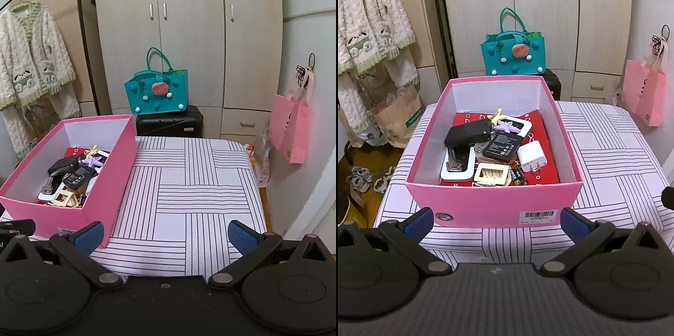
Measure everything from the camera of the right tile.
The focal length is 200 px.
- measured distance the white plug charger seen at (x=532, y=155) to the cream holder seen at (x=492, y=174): 7.4 cm
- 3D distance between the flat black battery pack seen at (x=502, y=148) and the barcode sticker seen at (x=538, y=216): 13.4 cm
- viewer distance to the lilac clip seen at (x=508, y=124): 40.6 cm
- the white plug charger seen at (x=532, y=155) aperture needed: 4.3 cm
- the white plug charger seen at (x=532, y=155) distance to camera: 32.8 cm
